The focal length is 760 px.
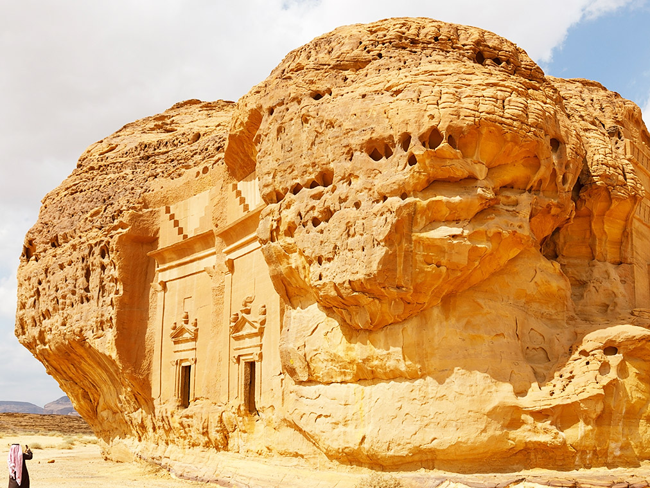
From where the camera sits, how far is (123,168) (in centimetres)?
2237

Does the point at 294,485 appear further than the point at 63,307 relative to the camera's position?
No

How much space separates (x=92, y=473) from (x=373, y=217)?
1227 cm

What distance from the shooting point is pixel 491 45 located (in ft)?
45.5

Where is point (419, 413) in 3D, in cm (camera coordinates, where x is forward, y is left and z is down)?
(1187, -148, 266)

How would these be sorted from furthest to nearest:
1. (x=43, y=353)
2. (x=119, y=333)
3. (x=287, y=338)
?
(x=43, y=353) → (x=119, y=333) → (x=287, y=338)

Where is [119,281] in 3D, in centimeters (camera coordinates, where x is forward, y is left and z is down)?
(1972, 516, 94)

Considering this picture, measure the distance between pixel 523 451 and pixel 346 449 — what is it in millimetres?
2848

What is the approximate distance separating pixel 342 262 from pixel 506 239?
2.70 metres

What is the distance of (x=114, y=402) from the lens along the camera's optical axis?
21552 mm

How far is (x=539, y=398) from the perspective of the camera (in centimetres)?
1178

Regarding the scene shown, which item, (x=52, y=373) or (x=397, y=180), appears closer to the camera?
(x=397, y=180)

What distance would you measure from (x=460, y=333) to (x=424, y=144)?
10.1ft

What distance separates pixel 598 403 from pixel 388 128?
217 inches

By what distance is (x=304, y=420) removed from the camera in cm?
1335

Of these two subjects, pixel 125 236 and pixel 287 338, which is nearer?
pixel 287 338

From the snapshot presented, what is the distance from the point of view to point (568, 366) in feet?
40.0

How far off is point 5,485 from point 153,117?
39.2 ft

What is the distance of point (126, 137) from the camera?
23951 millimetres

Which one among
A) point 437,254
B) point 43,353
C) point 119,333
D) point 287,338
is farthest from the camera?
point 43,353

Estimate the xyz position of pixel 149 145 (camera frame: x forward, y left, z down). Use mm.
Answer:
(22550, 5043, -2847)

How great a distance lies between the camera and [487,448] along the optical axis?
11.5 meters

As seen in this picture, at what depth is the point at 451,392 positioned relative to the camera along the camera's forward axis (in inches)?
465
